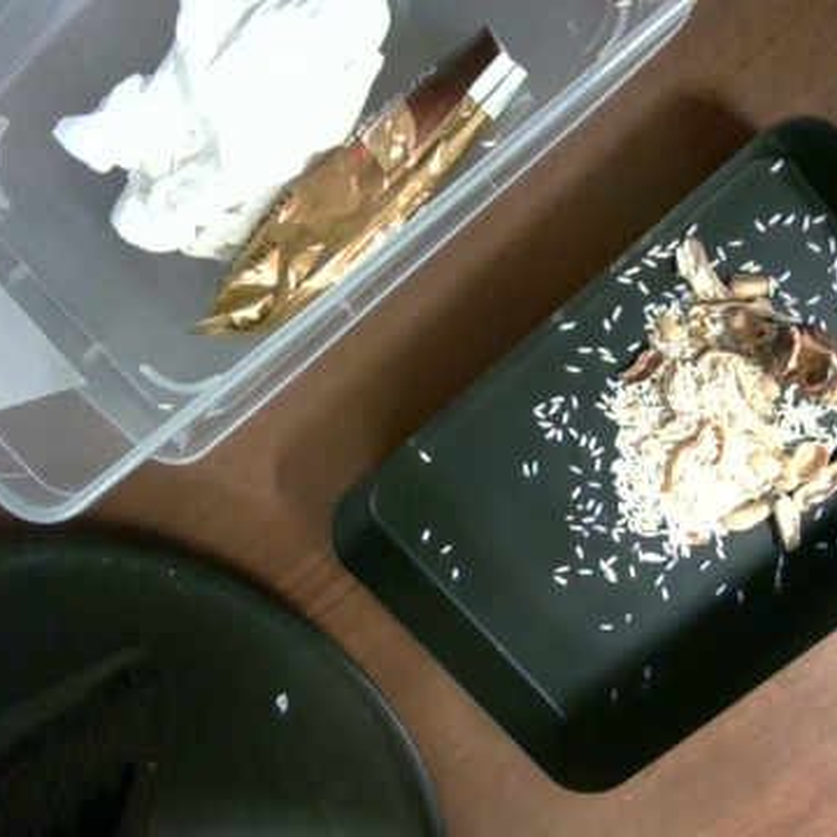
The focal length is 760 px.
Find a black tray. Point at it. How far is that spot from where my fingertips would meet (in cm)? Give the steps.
Where the fingertips would meet: at (522, 693), depth ≈ 9.5 cm
Black tray: at (601, 663), depth ≈ 38.2 cm
Forward = object depth − fingertip depth = 38.2 − 9.5 = 28.7 cm
Right of the fingertips ≈ 3.9 cm
Down from the fingertips ≈ 9.1 cm
Straight-line distance = √(forward² + right² + down²) = √(28.7² + 3.9² + 9.1²) = 30.4 cm
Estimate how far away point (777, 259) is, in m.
0.335
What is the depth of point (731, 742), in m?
0.391
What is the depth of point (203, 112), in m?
0.283
